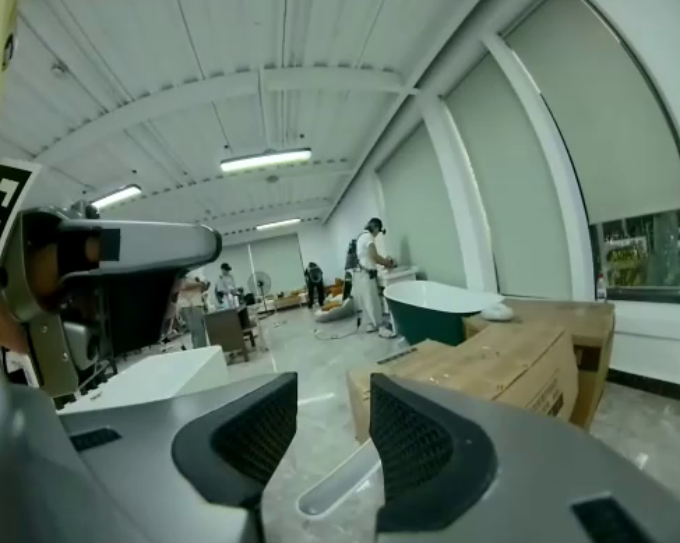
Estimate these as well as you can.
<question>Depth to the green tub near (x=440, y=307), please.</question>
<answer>That's 1.55m.</answer>
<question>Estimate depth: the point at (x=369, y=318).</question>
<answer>About 2.95m from the camera.</answer>
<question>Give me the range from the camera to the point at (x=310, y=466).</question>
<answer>0.86m or so.</answer>
